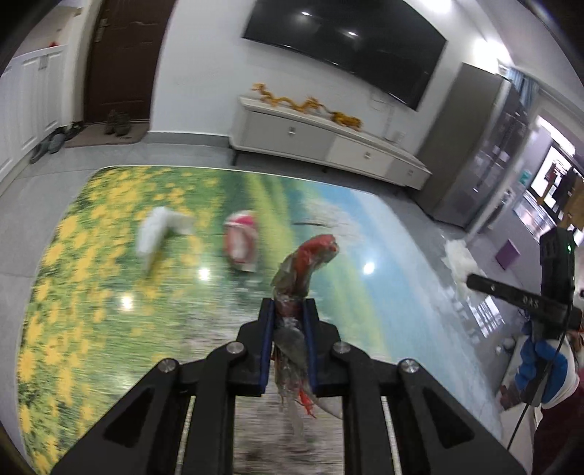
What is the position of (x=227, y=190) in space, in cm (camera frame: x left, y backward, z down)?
(9.1, -31.5, -8.2)

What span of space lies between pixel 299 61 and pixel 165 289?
161.1 cm

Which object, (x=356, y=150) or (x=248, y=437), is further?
(x=356, y=150)

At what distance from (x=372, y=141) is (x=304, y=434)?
5.677ft

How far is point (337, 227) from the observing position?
13.34 inches

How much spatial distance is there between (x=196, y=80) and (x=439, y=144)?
7.200 feet

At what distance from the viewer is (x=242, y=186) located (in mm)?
335

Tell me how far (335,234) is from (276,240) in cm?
9.7

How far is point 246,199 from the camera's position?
315mm

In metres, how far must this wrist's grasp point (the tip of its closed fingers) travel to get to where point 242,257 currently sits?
0.104

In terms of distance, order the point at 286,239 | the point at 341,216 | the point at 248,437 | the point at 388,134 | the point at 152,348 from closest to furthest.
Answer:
1. the point at 248,437
2. the point at 152,348
3. the point at 286,239
4. the point at 341,216
5. the point at 388,134

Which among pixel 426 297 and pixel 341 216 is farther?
pixel 341 216

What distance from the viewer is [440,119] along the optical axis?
1624 millimetres

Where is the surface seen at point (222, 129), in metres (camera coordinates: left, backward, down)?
(0.474, -1.402, -0.833)

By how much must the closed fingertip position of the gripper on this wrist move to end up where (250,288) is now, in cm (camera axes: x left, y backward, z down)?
(3.8, -8.6, 0.6)

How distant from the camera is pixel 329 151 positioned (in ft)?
4.748

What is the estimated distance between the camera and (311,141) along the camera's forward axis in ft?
4.440

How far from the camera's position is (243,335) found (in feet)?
0.276

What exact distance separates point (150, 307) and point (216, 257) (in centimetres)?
8.8

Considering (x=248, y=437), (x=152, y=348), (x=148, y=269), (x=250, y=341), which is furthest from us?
(x=148, y=269)

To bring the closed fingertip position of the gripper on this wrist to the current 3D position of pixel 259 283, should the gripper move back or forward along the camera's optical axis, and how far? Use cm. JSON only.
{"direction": "forward", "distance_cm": 9.3}

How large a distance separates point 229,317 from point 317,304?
92mm

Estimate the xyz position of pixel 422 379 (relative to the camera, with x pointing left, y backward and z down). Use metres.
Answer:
(-0.042, -0.053, 0.042)

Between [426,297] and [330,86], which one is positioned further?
[330,86]

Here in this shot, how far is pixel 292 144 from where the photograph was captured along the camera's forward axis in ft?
4.388

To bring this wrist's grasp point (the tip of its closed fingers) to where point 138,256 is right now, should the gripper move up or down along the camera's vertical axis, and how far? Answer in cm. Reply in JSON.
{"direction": "up", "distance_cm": 2.5}

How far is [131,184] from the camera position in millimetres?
261
